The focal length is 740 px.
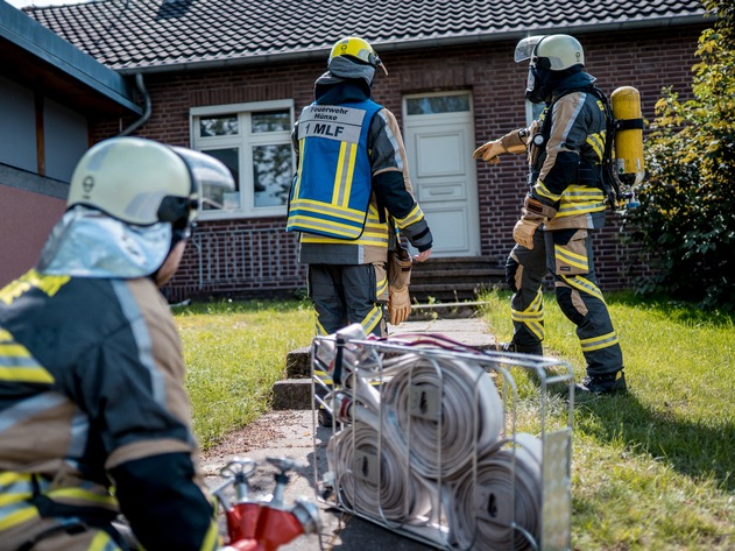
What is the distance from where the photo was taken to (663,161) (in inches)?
319

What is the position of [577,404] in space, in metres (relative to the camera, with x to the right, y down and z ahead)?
(1.17, 0.72, 4.15)

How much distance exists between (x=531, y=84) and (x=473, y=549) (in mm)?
3374

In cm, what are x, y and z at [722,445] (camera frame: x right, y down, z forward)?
(160, 77, 337)

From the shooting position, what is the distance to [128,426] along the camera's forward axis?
1423 mm

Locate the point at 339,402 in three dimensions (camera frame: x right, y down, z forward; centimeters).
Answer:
(-10, 47, 271)

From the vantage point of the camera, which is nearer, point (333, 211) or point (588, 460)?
point (588, 460)

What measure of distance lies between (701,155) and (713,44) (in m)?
1.12

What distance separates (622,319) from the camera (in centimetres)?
689

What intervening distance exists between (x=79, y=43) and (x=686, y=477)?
12.7m

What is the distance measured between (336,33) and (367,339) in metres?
9.83

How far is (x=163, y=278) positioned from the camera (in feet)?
5.71

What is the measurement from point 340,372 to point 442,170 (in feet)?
30.6

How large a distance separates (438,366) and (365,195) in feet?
6.07

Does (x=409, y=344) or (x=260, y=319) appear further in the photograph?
(x=260, y=319)

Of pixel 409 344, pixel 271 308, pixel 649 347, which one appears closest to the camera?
pixel 409 344

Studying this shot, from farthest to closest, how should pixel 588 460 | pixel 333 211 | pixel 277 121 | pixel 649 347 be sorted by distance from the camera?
pixel 277 121
pixel 649 347
pixel 333 211
pixel 588 460

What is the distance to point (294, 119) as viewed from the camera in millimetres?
11561

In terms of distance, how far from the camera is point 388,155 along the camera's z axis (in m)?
3.96

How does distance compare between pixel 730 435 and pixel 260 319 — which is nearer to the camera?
pixel 730 435

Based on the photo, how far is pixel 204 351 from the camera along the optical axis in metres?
6.10

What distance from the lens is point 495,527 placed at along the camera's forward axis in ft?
7.22

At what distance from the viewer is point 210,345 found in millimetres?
6402
